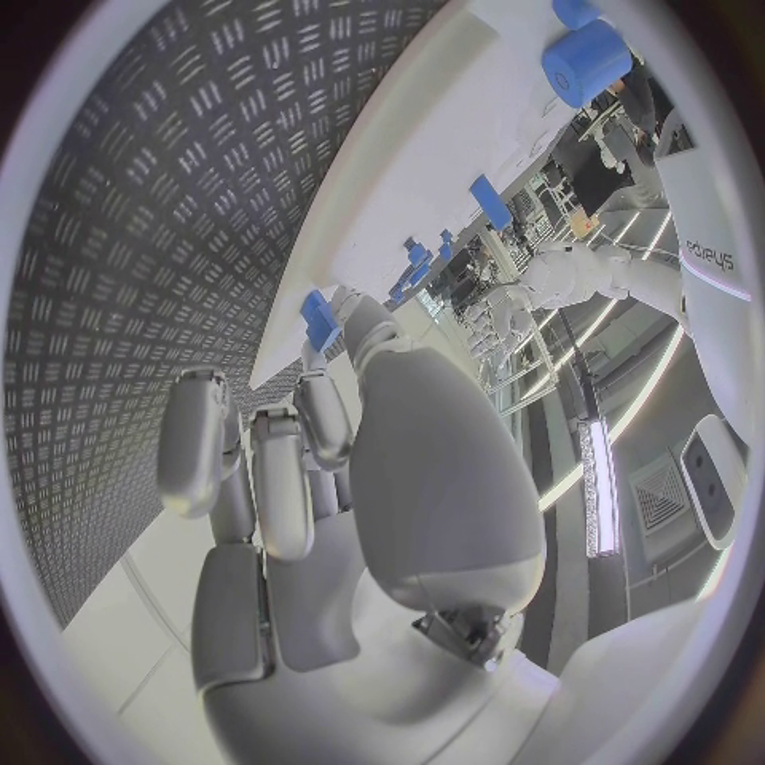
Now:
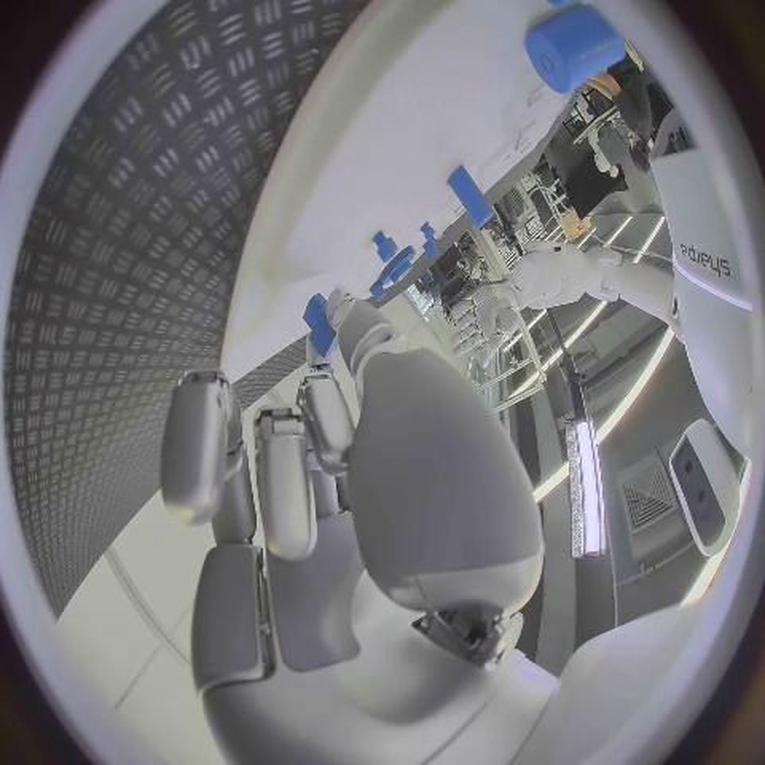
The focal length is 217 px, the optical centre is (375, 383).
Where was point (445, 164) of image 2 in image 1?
[469, 174]
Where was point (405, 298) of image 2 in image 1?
[416, 301]
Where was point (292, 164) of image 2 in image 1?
[350, 173]
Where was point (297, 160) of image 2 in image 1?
[355, 169]
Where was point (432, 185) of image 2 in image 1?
[454, 193]
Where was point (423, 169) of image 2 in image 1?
[452, 180]
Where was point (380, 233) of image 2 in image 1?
[410, 239]
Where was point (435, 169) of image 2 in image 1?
[458, 179]
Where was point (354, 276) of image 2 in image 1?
[379, 278]
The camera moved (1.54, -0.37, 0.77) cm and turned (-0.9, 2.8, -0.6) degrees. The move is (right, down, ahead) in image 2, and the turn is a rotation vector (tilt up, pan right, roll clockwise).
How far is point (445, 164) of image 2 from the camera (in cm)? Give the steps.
Same point in image 1: (469, 174)
Lens distortion: too large to triangulate
Estimated depth ≈ 10.2 cm
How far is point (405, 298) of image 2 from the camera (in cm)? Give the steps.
Same point in image 1: (416, 301)
Lens distortion: too large to triangulate
Estimated depth ≈ 156.0 cm
